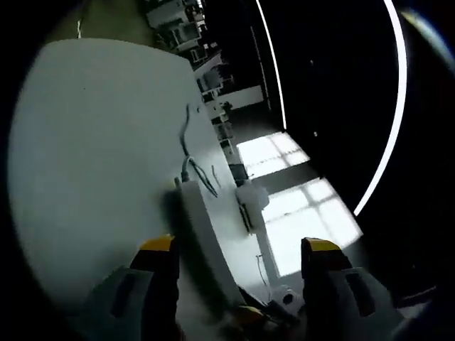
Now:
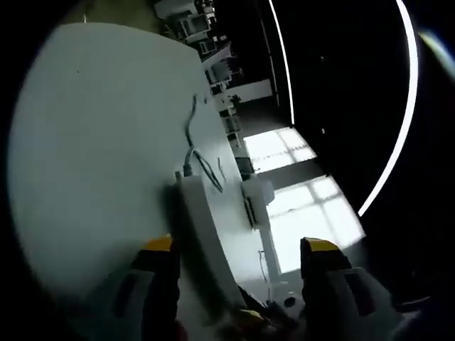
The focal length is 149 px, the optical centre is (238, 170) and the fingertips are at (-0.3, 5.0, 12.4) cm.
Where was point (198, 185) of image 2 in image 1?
[196, 190]
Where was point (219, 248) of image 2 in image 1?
[218, 251]
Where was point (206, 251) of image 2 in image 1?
[206, 254]
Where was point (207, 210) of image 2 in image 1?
[206, 214]
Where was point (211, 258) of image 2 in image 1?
[211, 261]
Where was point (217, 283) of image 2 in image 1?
[217, 284]
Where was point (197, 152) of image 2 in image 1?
[193, 160]
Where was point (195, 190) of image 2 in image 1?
[193, 195]
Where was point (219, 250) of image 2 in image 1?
[218, 253]
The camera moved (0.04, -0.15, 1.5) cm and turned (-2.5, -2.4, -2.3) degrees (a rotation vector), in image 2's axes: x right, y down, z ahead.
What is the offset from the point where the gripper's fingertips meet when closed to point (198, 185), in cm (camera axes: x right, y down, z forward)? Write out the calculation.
Match in image 1: (196, 190)
Lens distortion: small
With the camera's turn undone = (196, 190) rotated by (2.5, 2.4, 2.3) degrees = (202, 182)
Shift in x = 202 − 198 = 4 px, too small to triangulate
Depth ≈ 15.4 cm
Right of the camera = (x − centre x) × depth ÷ focal length = (198 − 238) × 15.4 ÷ 149 = -4.1 cm
Down from the camera = (y − centre y) × depth ÷ focal length = (185 − 170) × 15.4 ÷ 149 = 1.6 cm
From the fingertips = (right, down, depth) − fingertips = (-4.1, 1.6, 15.4) − (-0.3, 5.0, 12.4) = (-3.8, -3.4, 3.0) cm
Between the fingers? no
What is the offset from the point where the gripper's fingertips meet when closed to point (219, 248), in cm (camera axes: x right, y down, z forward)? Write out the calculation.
Match in image 1: (218, 251)
Lens distortion: too large to triangulate
Depth ≈ 15.0 cm
Right of the camera ≈ -2.1 cm
Down from the camera ≈ 8.8 cm
From the fingertips = (right, down, depth) − fingertips = (-2.1, 8.8, 15.0) − (-0.3, 5.0, 12.4) = (-1.8, 3.8, 2.6) cm
Between the fingers? no
